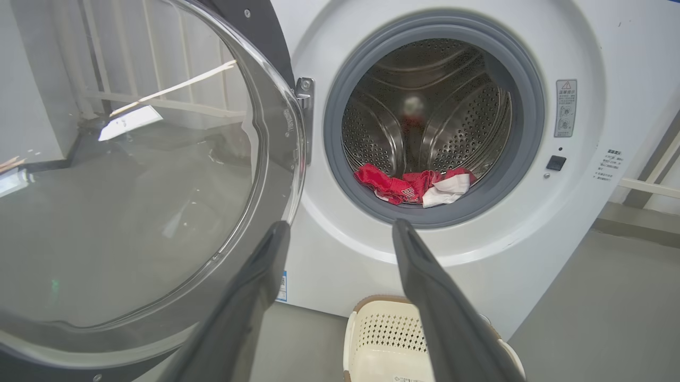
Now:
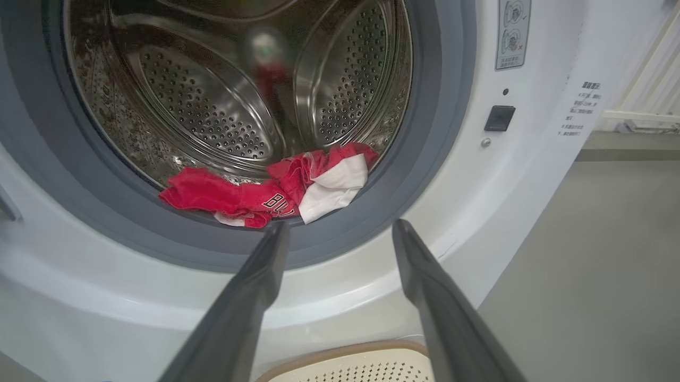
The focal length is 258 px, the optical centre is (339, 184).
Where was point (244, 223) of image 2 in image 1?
[388, 199]
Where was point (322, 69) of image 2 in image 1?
[447, 122]
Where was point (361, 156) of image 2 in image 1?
[467, 175]
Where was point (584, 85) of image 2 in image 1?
[609, 151]
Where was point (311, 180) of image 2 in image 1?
[432, 184]
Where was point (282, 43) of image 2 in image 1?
[424, 103]
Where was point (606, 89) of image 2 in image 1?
[626, 156]
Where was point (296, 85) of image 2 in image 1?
[426, 130]
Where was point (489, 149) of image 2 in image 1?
[548, 180]
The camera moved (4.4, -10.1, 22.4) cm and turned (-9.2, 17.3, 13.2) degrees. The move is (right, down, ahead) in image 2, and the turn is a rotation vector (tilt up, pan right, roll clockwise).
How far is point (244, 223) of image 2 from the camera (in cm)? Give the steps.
Match in image 1: (388, 199)
Lens distortion: small
Without the rotation = (388, 199) rotated by (9.2, -17.3, -13.2) degrees = (307, 155)
Parallax in y = 155 - 223 = -68 px
Pixels from centre = 155 - 184 = -29 px
Depth = (focal length * move down - pixels from centre * move ahead) / parallax = (258 * (-10.1) - (-29) * 22.4) / (-68) = (-2605.8 - (-649.6)) / (-68) = -1956.2 / (-68) = 28.8 cm
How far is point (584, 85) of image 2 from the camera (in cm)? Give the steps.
Match in image 1: (609, 151)
Lens distortion: too large to triangulate
Depth by eye ≈ 18.8 cm
